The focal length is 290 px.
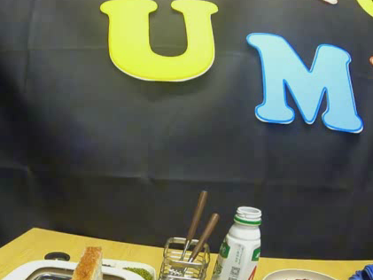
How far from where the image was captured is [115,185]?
66.0cm

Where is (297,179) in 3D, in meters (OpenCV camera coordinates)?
(0.306, 0.100, 0.720)

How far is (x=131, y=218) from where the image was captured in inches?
25.93

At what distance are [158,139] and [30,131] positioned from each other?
32.3cm

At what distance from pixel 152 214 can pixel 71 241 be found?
210 millimetres

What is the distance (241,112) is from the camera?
2.369 ft

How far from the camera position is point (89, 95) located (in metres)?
0.671

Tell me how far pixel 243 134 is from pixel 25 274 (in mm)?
621

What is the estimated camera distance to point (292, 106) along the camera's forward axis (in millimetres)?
738

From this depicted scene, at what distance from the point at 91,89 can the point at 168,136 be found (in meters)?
0.230

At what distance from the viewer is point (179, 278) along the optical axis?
37.9 cm

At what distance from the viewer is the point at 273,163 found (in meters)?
0.718

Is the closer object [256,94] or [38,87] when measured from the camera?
[38,87]

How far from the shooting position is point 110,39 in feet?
2.307

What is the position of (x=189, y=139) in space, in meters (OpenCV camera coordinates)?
(0.007, -0.002, 0.695)

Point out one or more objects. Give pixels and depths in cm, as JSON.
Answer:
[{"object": "white bottle", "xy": [235, 267], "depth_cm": 34.3}]
